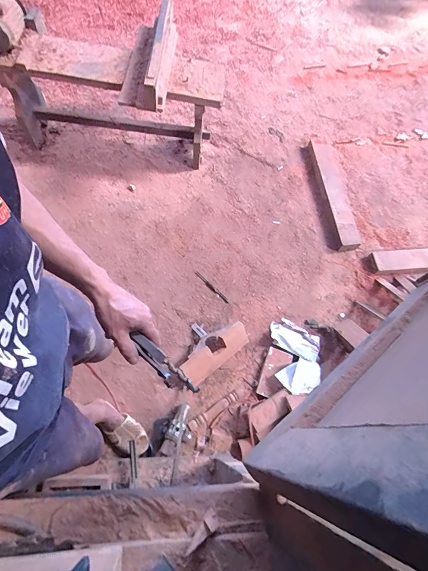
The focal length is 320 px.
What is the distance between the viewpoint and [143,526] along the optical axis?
0.476m

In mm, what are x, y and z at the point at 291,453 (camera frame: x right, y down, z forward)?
(94, 203, 382)

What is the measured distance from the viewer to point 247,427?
46.27 inches

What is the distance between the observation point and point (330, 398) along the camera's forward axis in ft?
1.647

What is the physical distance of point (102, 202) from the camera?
154.2 centimetres

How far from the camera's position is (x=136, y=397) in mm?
1208

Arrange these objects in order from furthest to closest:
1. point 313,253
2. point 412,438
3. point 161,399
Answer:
point 313,253, point 161,399, point 412,438

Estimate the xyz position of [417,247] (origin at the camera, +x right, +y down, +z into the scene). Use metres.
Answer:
(0.999, -0.187, 1.563)

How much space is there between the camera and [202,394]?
124.7 centimetres

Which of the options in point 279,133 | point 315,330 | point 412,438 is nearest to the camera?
point 412,438

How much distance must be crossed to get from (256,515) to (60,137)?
184.3 cm

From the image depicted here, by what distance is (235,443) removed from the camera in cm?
116.4

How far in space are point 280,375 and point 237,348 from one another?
0.201m

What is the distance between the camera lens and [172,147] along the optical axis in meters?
1.716

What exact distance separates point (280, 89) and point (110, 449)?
6.947 feet

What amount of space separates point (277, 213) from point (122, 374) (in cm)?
105.3

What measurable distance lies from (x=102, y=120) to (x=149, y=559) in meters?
1.897

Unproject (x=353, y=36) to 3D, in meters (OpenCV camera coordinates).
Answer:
(0.961, -1.714, 2.210)

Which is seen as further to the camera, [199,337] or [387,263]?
[387,263]

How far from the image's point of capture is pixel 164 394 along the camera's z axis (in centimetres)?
122.5

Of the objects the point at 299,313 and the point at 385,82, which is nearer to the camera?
the point at 299,313

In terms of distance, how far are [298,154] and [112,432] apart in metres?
1.603

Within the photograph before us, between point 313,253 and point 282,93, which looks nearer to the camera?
point 313,253
